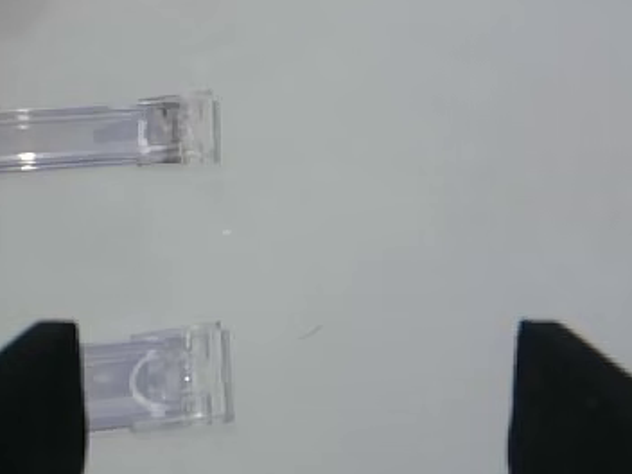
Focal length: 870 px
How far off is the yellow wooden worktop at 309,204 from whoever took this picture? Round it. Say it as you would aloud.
yellow wooden worktop not found
Give the pixel coordinates of the worktop.
474,117
